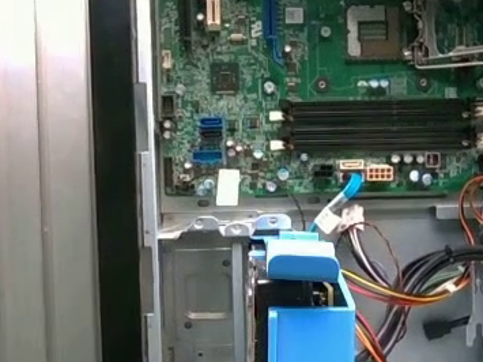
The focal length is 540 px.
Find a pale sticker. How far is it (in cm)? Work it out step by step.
Pixel: (227, 177)
Opposite edges: (226, 206), (229, 169)
Span in pixels = √((229 - 226)² + (206 - 169)²) = 37 px
Real span ≈ 2.5 cm
Distance from the camera = focal length × real span / span in pixels = 540 × 2.5 / 37 = 36.5 cm
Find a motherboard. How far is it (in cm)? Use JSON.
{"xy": [336, 26], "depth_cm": 39.8}
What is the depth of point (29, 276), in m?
0.427
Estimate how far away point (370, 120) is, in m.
0.396
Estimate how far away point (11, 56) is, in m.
0.419
